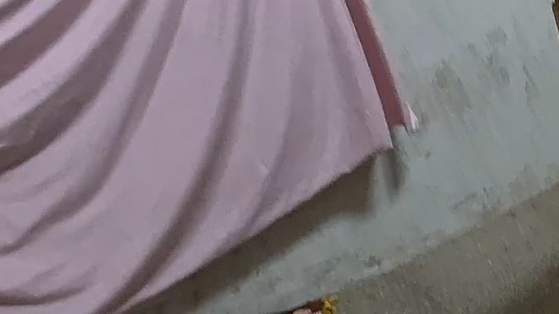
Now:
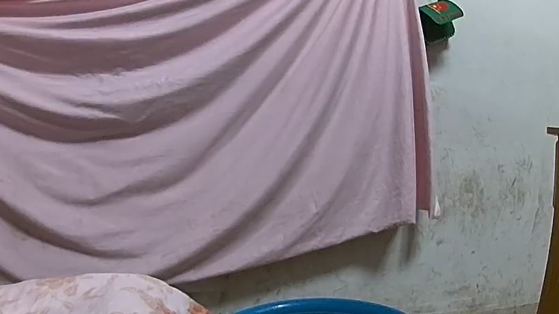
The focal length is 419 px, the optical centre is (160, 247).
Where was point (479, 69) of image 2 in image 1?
out of view
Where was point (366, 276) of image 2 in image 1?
[354, 221]
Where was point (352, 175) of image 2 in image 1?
[299, 113]
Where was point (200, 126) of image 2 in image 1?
[98, 119]
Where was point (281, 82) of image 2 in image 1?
[176, 33]
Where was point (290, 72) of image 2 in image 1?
[184, 17]
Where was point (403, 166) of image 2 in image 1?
[357, 82]
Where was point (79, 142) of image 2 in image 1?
out of view
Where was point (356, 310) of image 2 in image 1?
out of view
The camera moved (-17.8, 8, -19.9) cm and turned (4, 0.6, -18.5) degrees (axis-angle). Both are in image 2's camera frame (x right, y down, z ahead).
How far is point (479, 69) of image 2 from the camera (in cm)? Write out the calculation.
Same point in image 1: out of view, so can't triangulate
Depth ≈ 106.5 cm
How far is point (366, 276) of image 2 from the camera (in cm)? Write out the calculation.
Same point in image 1: (354, 221)
Lens distortion: too large to triangulate
Depth ≈ 128.8 cm
